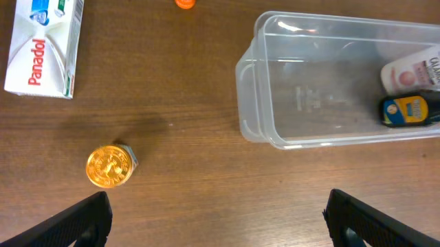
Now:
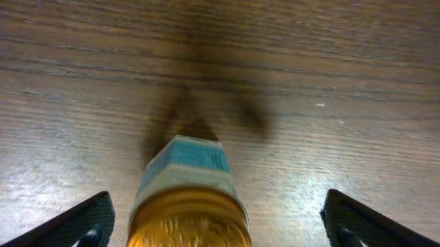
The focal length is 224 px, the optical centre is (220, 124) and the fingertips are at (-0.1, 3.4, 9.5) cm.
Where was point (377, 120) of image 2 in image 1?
[199, 127]
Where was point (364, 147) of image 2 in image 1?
[198, 141]
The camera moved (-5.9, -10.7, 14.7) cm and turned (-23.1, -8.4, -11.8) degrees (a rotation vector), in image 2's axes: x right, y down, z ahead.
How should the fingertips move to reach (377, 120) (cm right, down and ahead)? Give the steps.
Match in image 1: (199, 127)
Lens distortion: small
With the camera's turn undone = (199, 127) rotated by (23.1, 8.4, 11.8) degrees = (242, 31)
Parallax in x = 242 − 377 = -135 px
Pixels from centre = 242 − 220 = 22 px
Depth = (focal length × move right − pixels from centre × move ahead) ÷ parallax = (224 × (-5.9) − 22 × 14.7) ÷ (-135) = (-1321.6 − 323.4) ÷ (-135) = -1645 ÷ (-135) = 12.2 cm
Right of the camera = (x − centre x) × depth ÷ focal length = (377 − 220) × 12.2 ÷ 224 = 8.6 cm
Down from the camera = (y − centre y) × depth ÷ focal length = (120 − 124) × 12.2 ÷ 224 = -0.2 cm
From the fingertips = (right, down, depth) − fingertips = (8.6, -0.2, 12.2) − (-0.1, 3.4, 9.5) = (8.7, -3.6, 2.7) cm
Would the fingertips close on that exact spot? no
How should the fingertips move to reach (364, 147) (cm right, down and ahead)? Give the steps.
Match in image 1: (198, 141)
Lens distortion: small
With the camera's turn undone = (198, 141) rotated by (23.1, 8.4, 11.8) degrees = (237, 47)
Parallax in x = 237 − 364 = -127 px
Pixels from centre = 237 − 220 = 17 px
Depth = (focal length × move right − pixels from centre × move ahead) ÷ parallax = (224 × (-5.9) − 17 × 14.7) ÷ (-127) = (-1321.6 − 249.9) ÷ (-127) = -1571.5 ÷ (-127) = 12.4 cm
Right of the camera = (x − centre x) × depth ÷ focal length = (364 − 220) × 12.4 ÷ 224 = 8.0 cm
Down from the camera = (y − centre y) × depth ÷ focal length = (147 − 124) × 12.4 ÷ 224 = 1.3 cm
From the fingertips = (right, down, depth) − fingertips = (8.0, 1.3, 12.4) − (-0.1, 3.4, 9.5) = (8.1, -2.1, 2.9) cm
Would the fingertips close on that exact spot? no
